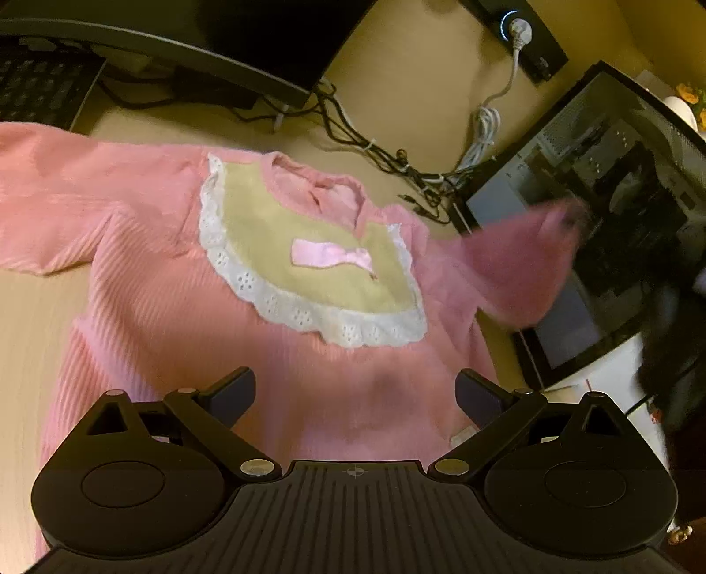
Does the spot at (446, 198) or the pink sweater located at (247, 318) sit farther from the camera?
the spot at (446, 198)
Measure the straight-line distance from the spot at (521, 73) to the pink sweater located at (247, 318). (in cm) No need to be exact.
57 cm
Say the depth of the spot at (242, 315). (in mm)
198 mm
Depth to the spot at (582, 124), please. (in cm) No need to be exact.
37 cm
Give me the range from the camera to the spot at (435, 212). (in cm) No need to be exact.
53 cm
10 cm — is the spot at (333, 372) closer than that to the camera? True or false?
false
